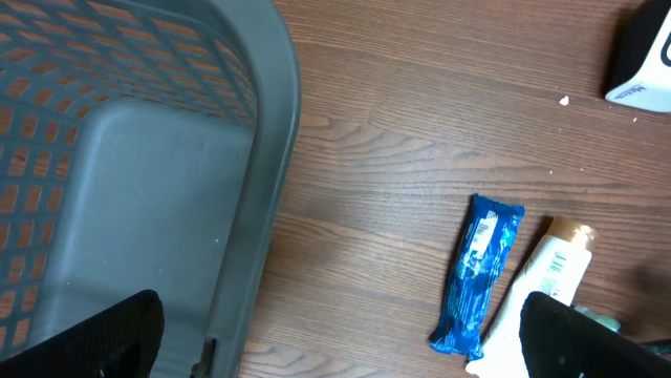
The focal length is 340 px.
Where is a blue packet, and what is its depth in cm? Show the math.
Pixel: (495, 218)
Edges: (455, 353), (499, 203)
Apparent size = √((499 − 455)² + (353 − 203)²) = 156 px
Real size ≈ 18.0 cm
Distance = focal length × real size ÷ apparent size = 340 × 18.0 ÷ 156 = 39.2 cm
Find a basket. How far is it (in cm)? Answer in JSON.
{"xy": [150, 85], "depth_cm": 33.2}
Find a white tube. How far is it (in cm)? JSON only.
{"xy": [550, 274], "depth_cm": 37.4}
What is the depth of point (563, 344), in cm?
7.3
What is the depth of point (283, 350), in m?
0.414
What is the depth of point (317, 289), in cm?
41.4
